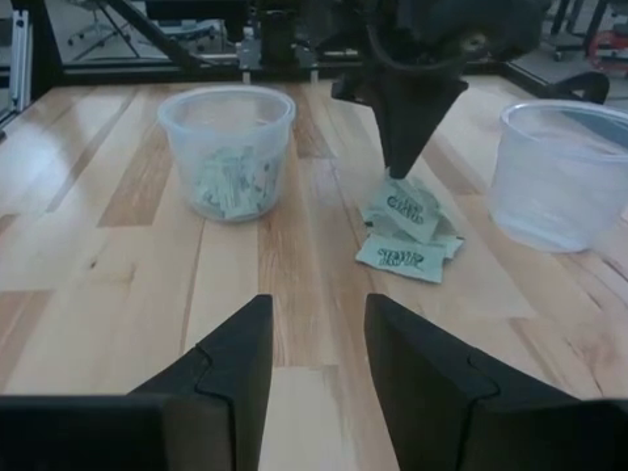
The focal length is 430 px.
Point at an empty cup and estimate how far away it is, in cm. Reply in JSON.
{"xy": [578, 169], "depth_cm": 26.9}
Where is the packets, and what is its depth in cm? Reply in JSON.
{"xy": [405, 225], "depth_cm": 33.6}
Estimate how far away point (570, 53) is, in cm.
355.2
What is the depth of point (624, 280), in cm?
29.5
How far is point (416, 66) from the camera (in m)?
0.276
